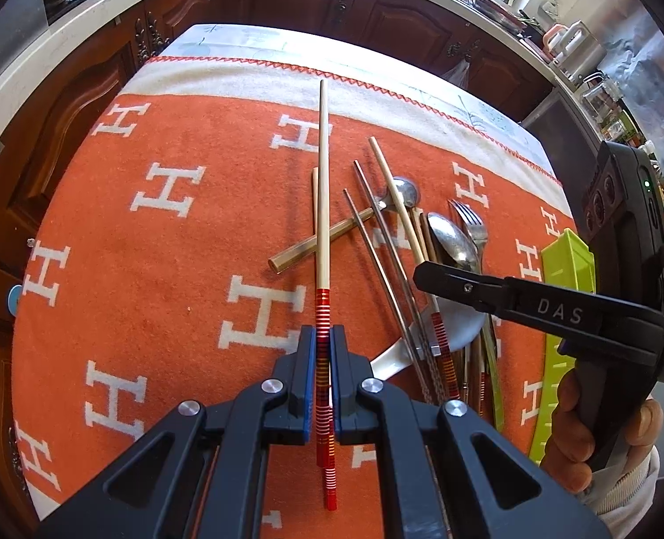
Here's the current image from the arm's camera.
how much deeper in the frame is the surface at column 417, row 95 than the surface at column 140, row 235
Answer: 13.9 cm
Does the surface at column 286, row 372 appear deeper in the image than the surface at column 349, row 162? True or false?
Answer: false
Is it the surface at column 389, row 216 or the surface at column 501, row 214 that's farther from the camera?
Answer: the surface at column 501, row 214
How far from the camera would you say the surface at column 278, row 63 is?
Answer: 23.0 cm
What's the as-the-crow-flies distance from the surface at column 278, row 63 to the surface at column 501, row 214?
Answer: 29.4 cm
